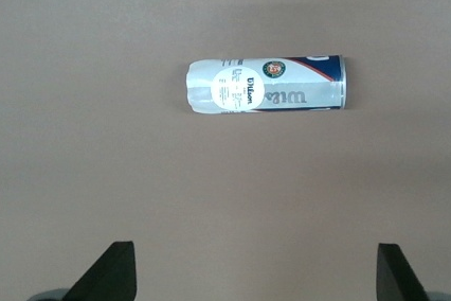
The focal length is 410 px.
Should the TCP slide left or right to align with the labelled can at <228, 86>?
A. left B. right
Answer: A.
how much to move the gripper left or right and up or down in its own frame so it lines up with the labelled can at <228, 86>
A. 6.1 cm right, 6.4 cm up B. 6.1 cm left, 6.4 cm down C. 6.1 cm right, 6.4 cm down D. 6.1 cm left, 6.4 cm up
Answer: D.
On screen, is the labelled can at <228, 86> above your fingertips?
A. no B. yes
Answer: B.
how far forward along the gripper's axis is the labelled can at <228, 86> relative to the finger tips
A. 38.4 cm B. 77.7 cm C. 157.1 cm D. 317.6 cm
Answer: A.
